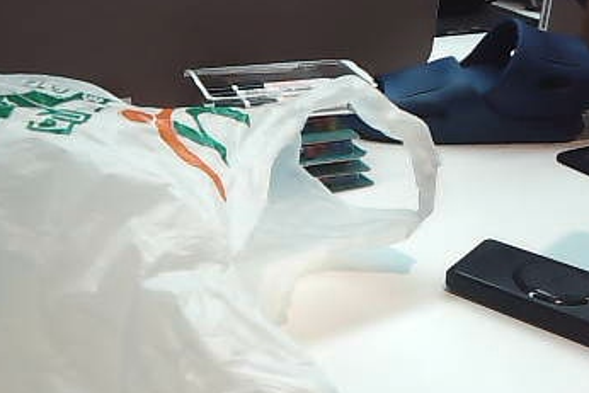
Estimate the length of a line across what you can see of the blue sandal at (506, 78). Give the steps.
Physical size ≈ 13.7 cm
Edge pixels: (506, 21), (506, 142)
Size in pixels = 142 - 21 = 121 px
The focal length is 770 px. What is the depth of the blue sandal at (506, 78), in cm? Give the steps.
Depth = focal length × physical size / size in pixels = 770 × 13.7 / 121 = 87.2 cm
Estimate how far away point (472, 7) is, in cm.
138.7
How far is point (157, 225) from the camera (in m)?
0.34
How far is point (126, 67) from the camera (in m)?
0.81
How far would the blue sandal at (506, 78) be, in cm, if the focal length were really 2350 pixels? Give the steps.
Depth = focal length × physical size / size in pixels = 2350 × 13.7 / 121 = 266.1 cm
